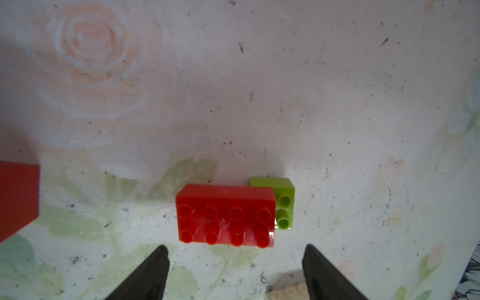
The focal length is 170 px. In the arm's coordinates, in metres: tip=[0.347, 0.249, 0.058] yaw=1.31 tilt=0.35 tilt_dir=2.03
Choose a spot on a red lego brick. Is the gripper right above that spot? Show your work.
Red lego brick: at (222, 215)
Spot straight below the gripper: (230, 234)
Error right in the picture ≈ -0.004 m
Error up in the picture ≈ 0.011 m
Picture right, in the arm's axes = (cos(yaw), sin(yaw)) = (cos(1.31), sin(1.31)) = (0.258, 0.966)
Picture up, in the arm's axes = (-sin(yaw), cos(yaw)) = (-0.966, 0.258)
Move = error right * picture right + error up * picture up = -0.004 * (0.258, 0.966) + 0.011 * (-0.966, 0.258) = (-0.012, -0.001) m
New position = tip + move = (0.347, 0.249) + (-0.012, -0.001) = (0.335, 0.248) m
Length of the move = sqrt((-0.012)^2 + (-0.001)^2) = 0.012 m
Lined up (within 0.02 m)? 0.012 < 0.02, so yes
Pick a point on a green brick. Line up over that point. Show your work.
Green brick: at (284, 189)
Spot straight below the gripper: (230, 234)
Error right in the picture ≈ 0.042 m
Error up in the picture ≈ 0.022 m
Picture right, in the arm's axes = (cos(yaw), sin(yaw)) = (cos(1.31), sin(1.31)) = (0.258, 0.966)
Picture up, in the arm's axes = (-sin(yaw), cos(yaw)) = (-0.966, 0.258)
Move = error right * picture right + error up * picture up = 0.042 * (0.258, 0.966) + 0.022 * (-0.966, 0.258) = (-0.010, 0.046) m
New position = tip + move = (0.347, 0.249) + (-0.010, 0.046) = (0.337, 0.295) m
Length of the move = sqrt((-0.010)^2 + 0.046^2) = 0.047 m
Lined up before the move (within 0.02 m)? 0.047 >= 0.02, so no
